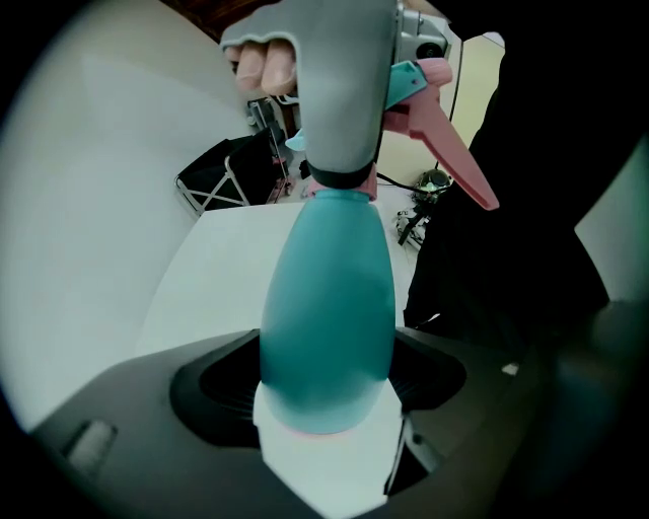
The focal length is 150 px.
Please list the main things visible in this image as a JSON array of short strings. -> ["teal spray bottle with a pink trigger", "gripper", "human hand", "person in dark clothing", "white table", "black folding chair", "white wall"]
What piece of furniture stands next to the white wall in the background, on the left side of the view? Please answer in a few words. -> A black folding chair.
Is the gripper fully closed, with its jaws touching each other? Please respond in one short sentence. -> No, the gripper's jaws are apart, with an object between them.
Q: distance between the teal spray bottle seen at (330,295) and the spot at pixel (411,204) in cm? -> 172.2 cm
